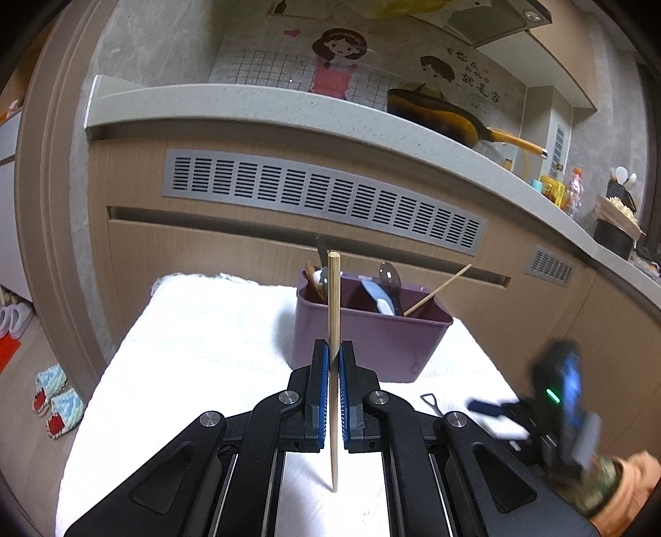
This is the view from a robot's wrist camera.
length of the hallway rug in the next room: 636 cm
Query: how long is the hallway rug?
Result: 636 cm
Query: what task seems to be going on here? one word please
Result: sorting
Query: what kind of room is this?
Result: a home kitchen
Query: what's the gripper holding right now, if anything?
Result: it's holding a light wooden stick that looks like a chopstick.
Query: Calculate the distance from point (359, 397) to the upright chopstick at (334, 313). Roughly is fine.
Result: Around 4 cm.
